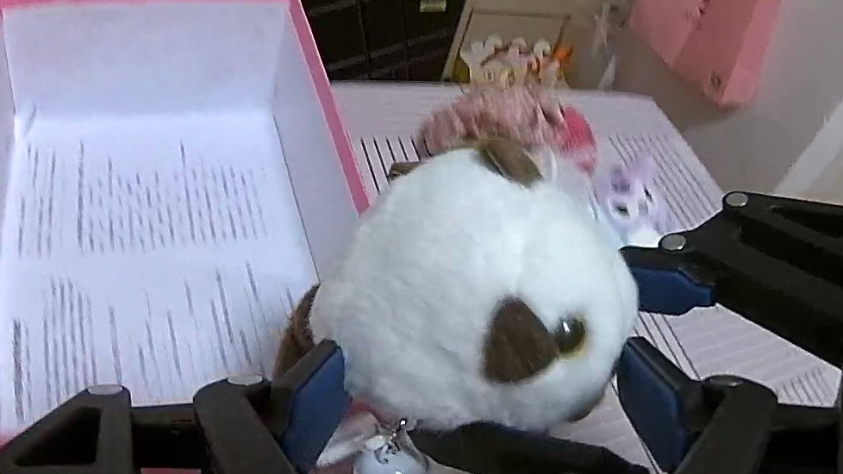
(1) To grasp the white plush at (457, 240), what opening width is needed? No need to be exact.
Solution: Roughly 7 centimetres.
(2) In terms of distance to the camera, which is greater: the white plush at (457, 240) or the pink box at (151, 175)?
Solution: The pink box.
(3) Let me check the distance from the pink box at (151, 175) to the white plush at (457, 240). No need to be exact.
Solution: Roughly 32 centimetres.
